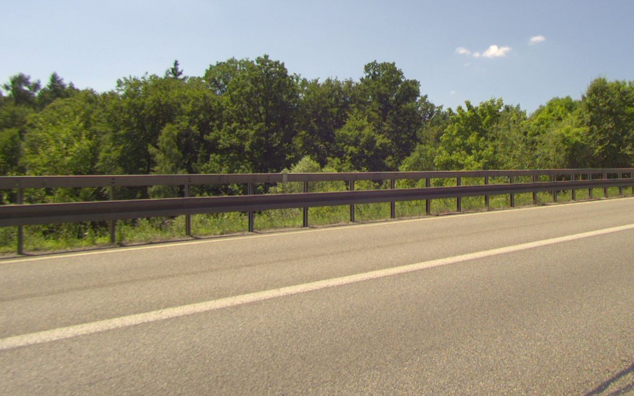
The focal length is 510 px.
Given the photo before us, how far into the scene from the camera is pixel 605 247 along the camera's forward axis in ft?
26.8

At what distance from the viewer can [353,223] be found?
12.1m

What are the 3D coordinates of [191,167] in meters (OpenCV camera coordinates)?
(-13.48, -3.28, 56.79)

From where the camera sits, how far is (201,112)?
6091 centimetres

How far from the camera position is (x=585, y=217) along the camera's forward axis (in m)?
12.2

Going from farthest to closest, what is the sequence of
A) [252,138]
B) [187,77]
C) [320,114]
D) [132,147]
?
[320,114]
[187,77]
[132,147]
[252,138]

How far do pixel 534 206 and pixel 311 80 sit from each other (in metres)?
56.3

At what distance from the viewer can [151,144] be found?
199 feet

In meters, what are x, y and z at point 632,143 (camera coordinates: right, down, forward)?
(20.19, -3.27, 30.26)

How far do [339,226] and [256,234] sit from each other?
5.81 feet

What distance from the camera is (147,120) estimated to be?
2393 inches

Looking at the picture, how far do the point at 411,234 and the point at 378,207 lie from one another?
160 inches

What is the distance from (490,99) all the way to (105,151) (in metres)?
46.0

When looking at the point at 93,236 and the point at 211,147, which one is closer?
the point at 93,236

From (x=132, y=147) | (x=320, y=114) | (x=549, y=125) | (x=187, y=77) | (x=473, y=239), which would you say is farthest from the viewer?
(x=320, y=114)

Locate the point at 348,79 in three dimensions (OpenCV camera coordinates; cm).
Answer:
(463, -1657, 7262)

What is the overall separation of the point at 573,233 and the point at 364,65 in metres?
69.2

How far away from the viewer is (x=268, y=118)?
57596 mm

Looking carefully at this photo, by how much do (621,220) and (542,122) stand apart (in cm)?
2576

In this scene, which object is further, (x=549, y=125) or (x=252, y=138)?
(x=252, y=138)

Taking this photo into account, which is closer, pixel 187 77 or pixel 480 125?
pixel 480 125

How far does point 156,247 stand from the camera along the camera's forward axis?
8.72 m

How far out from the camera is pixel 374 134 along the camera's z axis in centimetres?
6310
